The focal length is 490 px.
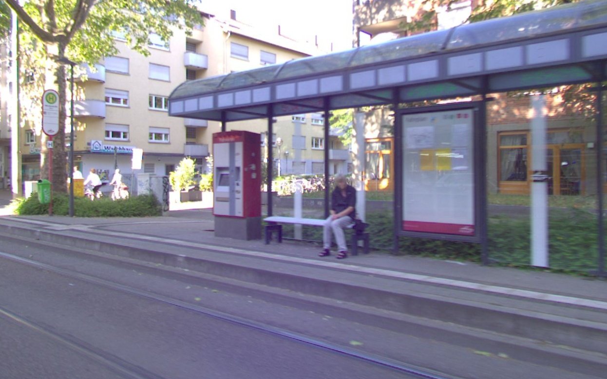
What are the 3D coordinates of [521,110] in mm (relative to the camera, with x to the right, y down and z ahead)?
(9953, -3553, 22541)

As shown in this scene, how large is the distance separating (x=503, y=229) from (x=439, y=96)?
6.79ft

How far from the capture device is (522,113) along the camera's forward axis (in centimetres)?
2255

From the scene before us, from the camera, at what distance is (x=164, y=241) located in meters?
9.01

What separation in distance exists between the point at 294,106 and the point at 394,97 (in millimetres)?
1526

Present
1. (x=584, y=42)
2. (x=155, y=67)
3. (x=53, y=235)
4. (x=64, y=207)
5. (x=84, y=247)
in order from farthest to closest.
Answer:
(x=155, y=67)
(x=64, y=207)
(x=53, y=235)
(x=84, y=247)
(x=584, y=42)

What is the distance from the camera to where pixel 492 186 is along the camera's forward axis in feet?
21.6

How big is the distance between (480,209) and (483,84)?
1.61 metres

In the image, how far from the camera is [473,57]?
5252 mm

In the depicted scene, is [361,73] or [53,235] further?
[53,235]

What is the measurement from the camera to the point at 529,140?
20.4 ft

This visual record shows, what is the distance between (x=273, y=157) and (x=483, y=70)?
452 centimetres

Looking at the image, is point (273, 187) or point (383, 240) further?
point (273, 187)

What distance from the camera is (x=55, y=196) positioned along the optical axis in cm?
1585

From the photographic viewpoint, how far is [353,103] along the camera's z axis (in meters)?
7.83

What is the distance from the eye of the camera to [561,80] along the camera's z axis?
599 centimetres

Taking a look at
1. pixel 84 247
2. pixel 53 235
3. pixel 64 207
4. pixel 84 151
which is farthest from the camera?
pixel 84 151

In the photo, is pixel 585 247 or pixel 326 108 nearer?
pixel 585 247

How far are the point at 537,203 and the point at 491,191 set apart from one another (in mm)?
561

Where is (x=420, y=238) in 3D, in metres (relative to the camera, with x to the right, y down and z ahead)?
(1.65, 0.67, 7.04)

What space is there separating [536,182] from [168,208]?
12.7 m

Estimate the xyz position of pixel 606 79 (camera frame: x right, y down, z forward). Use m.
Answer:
(3.46, -1.23, 5.67)

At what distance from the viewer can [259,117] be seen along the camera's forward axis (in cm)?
899
